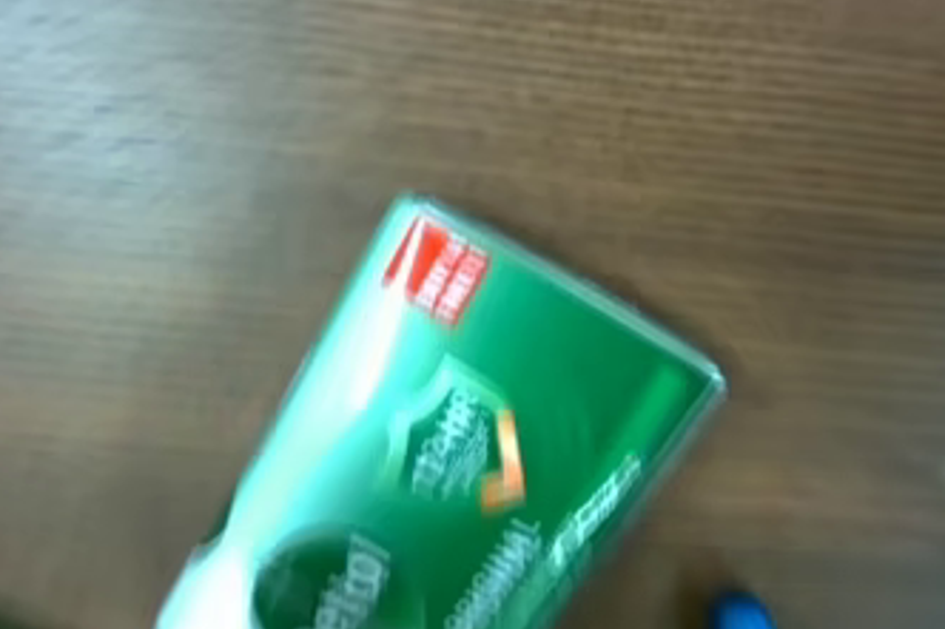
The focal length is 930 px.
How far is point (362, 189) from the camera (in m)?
0.156
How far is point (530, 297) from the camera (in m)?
0.134
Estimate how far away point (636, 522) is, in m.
0.169
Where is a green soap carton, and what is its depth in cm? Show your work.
Location: (499, 405)
Edges: (274, 423), (571, 593)
Size in the image = √((571 - 274)² + (593 - 423)²) = 342 px
True size ≈ 5.3 cm
Depth = focal length · true size / size in the image = 930 · 5.3 / 342 = 14.4 cm
